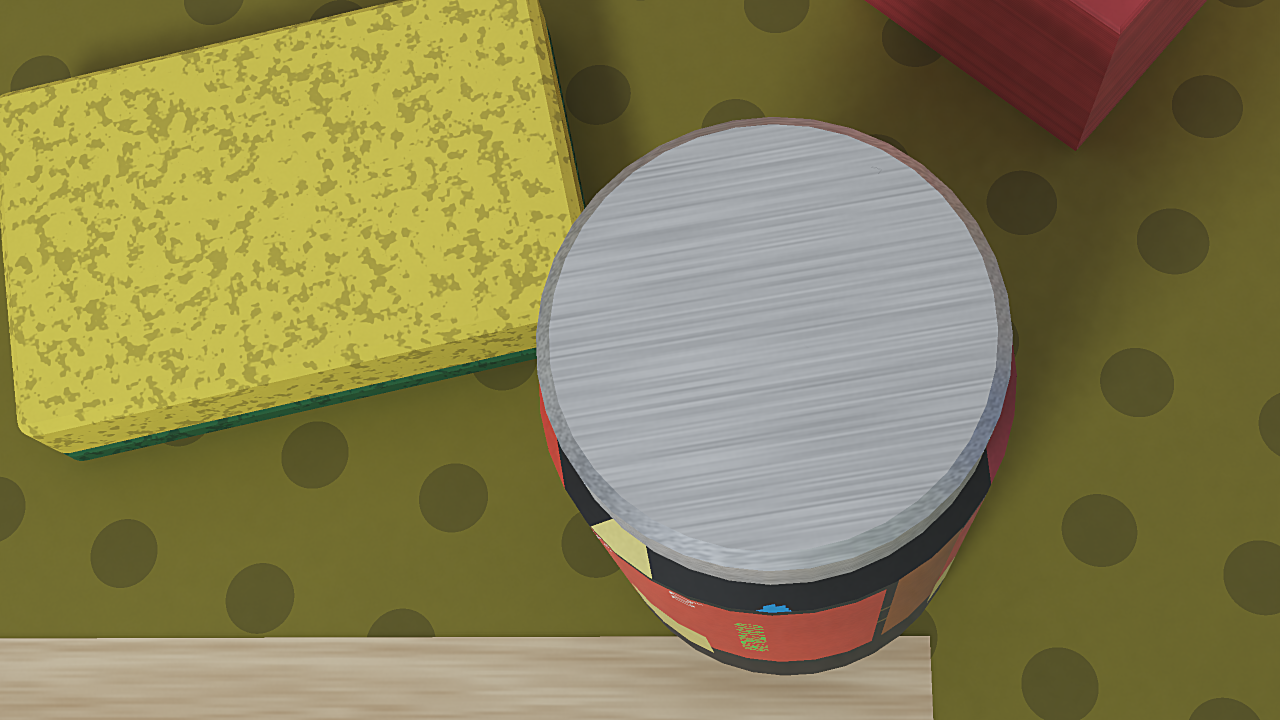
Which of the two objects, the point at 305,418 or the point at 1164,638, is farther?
the point at 305,418

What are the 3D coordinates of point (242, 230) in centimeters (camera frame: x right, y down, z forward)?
(-7.7, -2.5, 31.1)

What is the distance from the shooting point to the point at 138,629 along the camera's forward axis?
31.5 cm

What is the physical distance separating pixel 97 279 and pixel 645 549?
151 millimetres

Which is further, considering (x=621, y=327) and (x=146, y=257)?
(x=146, y=257)

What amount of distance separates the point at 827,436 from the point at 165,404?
0.157m

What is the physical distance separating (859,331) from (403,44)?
6.02 inches

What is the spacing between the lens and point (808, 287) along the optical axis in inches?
7.94

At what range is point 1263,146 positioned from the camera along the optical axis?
1.048 feet

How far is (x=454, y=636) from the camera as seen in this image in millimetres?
308

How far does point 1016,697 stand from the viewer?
0.966 ft

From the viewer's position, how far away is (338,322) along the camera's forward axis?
0.996ft

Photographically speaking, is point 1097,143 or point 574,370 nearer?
point 574,370

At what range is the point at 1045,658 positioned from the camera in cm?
29.6

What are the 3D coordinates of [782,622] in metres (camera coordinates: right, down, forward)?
(0.020, 0.036, 0.221)

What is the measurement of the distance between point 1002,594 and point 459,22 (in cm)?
15.4

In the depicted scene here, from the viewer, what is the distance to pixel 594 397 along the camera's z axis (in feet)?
0.658
